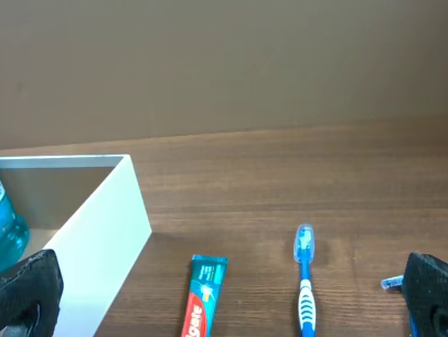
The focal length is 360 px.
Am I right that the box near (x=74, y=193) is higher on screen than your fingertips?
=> Yes.
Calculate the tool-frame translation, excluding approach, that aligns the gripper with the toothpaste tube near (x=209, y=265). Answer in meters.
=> Shift 0.032 m to the left and 0.178 m down.
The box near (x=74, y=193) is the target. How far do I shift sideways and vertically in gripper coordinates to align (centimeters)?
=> Aligning the claw with the box near (x=74, y=193) in gripper coordinates takes 18.3 cm to the left and 14.5 cm down.
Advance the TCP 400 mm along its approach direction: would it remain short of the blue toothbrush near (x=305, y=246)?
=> no
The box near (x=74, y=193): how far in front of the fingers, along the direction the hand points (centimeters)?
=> Roughly 25.3 cm.
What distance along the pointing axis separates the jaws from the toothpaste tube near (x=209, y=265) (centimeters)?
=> 18.3 cm forward.
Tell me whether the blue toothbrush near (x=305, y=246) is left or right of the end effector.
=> Right for the blue toothbrush near (x=305, y=246).
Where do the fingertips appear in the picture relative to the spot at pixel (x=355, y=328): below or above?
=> In the picture, the fingertips are above the spot at pixel (x=355, y=328).
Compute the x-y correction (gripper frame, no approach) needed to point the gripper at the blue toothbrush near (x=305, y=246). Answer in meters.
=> The sideways and vertical offset from the gripper's axis to the blue toothbrush near (x=305, y=246) is 0.058 m to the right and 0.159 m down.
